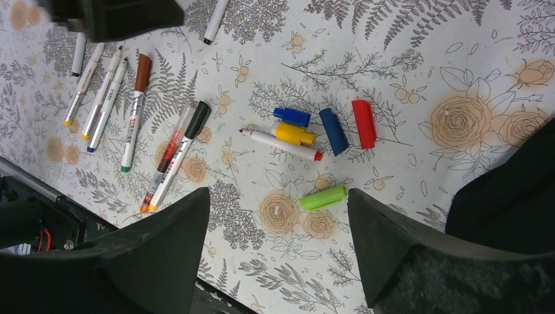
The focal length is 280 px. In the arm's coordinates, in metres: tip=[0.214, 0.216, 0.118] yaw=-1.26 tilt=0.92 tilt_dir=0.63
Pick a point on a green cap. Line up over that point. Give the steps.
Green cap: at (330, 196)
Spot straight below the gripper: (330, 176)
Gap right in the picture ~ 0.002 m
Gap up in the picture ~ -0.016 m
Picture right, in the arm's axes = (cos(yaw), sin(yaw)) = (cos(-1.26), sin(-1.26)) = (0.306, -0.952)
Picture up, in the arm's axes = (-sin(yaw), cos(yaw)) = (0.952, 0.306)
Move = gap right * picture right + gap up * picture up = 0.002 * (0.306, -0.952) + (-0.016) * (0.952, 0.306) = (-0.015, -0.007) m
Target = tip + move = (0.214, 0.216) + (-0.015, -0.007) = (0.199, 0.209) m
Distance to move = sqrt((-0.015)**2 + (-0.007)**2) = 0.017 m
Lined up before moving (within 0.02 m)? 0.017 < 0.02, so yes
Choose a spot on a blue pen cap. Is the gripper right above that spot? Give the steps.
Blue pen cap: at (330, 121)
Spot straight below the gripper: (330, 176)
Gap right in the picture ~ 0.002 m
Gap up in the picture ~ 0.049 m
Picture right, in the arm's axes = (cos(yaw), sin(yaw)) = (cos(-1.26), sin(-1.26)) = (0.306, -0.952)
Picture up, in the arm's axes = (-sin(yaw), cos(yaw)) = (0.952, 0.306)
Move = gap right * picture right + gap up * picture up = 0.002 * (0.306, -0.952) + 0.049 * (0.952, 0.306) = (0.047, 0.013) m
Target = tip + move = (0.214, 0.216) + (0.047, 0.013) = (0.261, 0.229) m
Distance to move = sqrt(0.047**2 + 0.013**2) = 0.049 m
Lined up (within 0.02 m)? 0.049 >= 0.02, so no
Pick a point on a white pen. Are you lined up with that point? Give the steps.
White pen: at (99, 99)
Spot straight below the gripper: (330, 176)
Gap right in the picture ~ -0.294 m
Gap up in the picture ~ 0.090 m
Picture right, in the arm's axes = (cos(yaw), sin(yaw)) = (cos(-1.26), sin(-1.26)) = (0.306, -0.952)
Picture up, in the arm's axes = (-sin(yaw), cos(yaw)) = (0.952, 0.306)
Move = gap right * picture right + gap up * picture up = -0.294 * (0.306, -0.952) + 0.090 * (0.952, 0.306) = (-0.004, 0.307) m
Target = tip + move = (0.214, 0.216) + (-0.004, 0.307) = (0.210, 0.523) m
Distance to move = sqrt((-0.004)**2 + 0.307**2) = 0.307 m
Lined up (within 0.02 m)? 0.307 >= 0.02, so no
